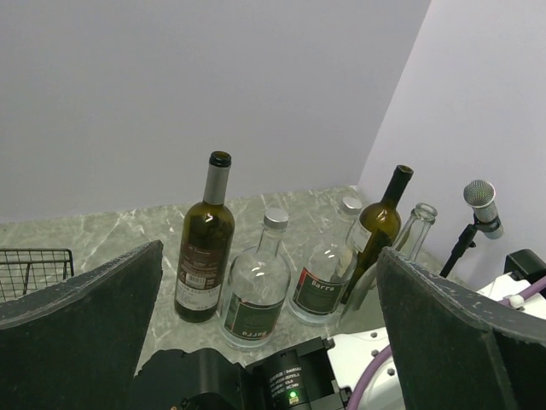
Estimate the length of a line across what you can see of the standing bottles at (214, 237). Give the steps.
Real size ≈ 7.1 cm
Edges: (183, 232), (232, 240)
Apparent size = √((232 - 183)² + (240 - 232)²) = 50 px
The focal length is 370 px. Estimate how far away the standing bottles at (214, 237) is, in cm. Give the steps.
Distance = focal length · real size / apparent size = 370 · 7.1 / 50 = 52.5 cm
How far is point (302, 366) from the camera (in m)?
0.30
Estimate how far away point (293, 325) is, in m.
0.65
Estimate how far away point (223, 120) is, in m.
0.81
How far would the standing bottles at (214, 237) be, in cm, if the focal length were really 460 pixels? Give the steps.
Distance = focal length · real size / apparent size = 460 · 7.1 / 50 = 65.3 cm
